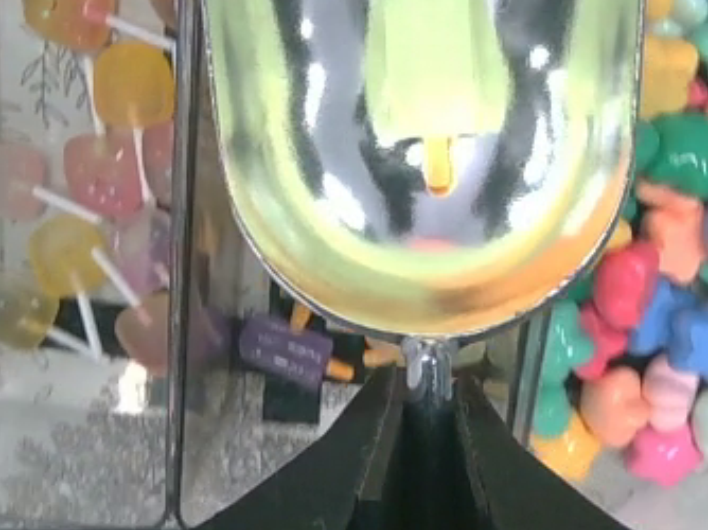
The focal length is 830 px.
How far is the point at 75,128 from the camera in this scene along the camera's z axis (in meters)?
0.24

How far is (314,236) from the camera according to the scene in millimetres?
120

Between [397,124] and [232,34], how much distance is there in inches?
0.99

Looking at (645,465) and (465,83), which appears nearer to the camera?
(465,83)

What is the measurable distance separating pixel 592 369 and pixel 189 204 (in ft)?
0.39

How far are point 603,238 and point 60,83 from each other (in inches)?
6.88

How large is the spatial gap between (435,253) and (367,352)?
5.19 inches

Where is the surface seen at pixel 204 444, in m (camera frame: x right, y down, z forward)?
(-0.045, 0.055, 0.260)

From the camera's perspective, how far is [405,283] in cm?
11.9

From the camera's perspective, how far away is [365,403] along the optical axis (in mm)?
124

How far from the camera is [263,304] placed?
0.25 m

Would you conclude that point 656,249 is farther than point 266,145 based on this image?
Yes

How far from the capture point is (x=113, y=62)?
0.23 meters

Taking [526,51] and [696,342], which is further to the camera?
[696,342]

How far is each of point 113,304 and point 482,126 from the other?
165 mm

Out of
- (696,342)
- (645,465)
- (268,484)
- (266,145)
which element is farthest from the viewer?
(645,465)

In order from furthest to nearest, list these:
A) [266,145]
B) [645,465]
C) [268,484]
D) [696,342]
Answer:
[645,465], [696,342], [266,145], [268,484]

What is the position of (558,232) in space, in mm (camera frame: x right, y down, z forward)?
(29, -5, 116)

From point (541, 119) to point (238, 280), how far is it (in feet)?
0.49

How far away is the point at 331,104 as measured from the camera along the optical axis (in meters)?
0.11

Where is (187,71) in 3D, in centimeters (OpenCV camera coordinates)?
(-3.4, -4.0, 17.8)

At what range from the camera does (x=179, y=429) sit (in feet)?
0.65

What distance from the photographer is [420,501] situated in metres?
0.11
